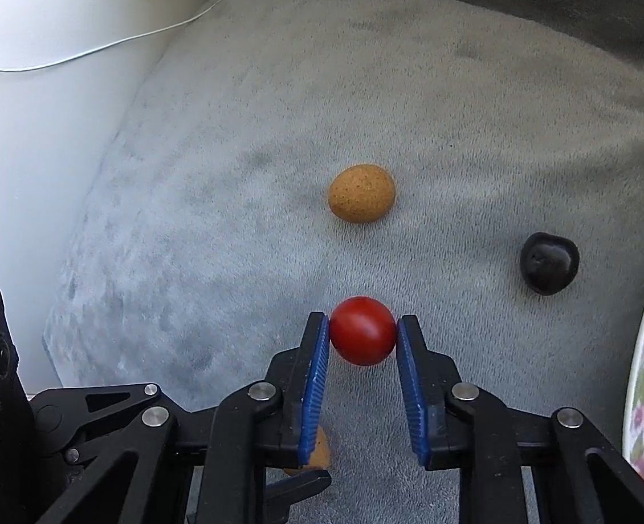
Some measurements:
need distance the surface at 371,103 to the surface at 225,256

about 121 mm

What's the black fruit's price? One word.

Unknown

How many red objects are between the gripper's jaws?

Just one

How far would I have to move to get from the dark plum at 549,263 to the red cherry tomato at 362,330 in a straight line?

about 73 mm

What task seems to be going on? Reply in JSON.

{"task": "gripping a small round red object, likely to pick it up or move it"}

